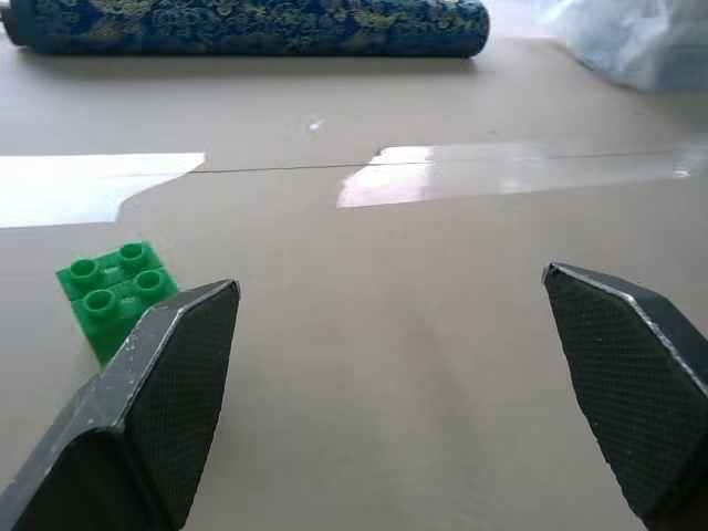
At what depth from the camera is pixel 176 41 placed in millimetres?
380

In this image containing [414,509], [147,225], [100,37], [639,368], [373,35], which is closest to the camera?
[639,368]

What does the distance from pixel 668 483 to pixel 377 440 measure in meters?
0.114

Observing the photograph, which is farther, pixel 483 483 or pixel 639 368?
pixel 483 483

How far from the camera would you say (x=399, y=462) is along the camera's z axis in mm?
160

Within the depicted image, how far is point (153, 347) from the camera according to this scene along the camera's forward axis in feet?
0.214

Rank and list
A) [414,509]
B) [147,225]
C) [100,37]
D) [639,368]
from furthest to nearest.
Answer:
[100,37] → [147,225] → [414,509] → [639,368]

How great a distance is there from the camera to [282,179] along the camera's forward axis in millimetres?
296

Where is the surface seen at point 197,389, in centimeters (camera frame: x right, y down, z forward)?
(-2.7, 2.1, 7.5)

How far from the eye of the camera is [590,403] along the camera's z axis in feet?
0.273

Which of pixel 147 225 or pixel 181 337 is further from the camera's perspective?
pixel 147 225

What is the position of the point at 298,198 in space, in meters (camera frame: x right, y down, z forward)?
(-0.037, -0.044, 0.283)

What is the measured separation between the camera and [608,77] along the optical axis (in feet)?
1.718

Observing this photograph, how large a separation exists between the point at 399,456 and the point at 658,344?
0.118m

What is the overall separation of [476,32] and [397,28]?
0.089m

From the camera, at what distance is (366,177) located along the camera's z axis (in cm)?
31.2

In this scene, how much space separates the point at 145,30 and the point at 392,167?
246 millimetres

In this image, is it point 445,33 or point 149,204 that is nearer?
point 149,204

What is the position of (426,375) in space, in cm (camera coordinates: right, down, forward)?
(3.2, 4.8, 19.1)

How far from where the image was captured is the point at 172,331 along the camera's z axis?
0.068 meters

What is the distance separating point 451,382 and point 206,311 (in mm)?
136

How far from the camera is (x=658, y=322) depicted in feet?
0.219
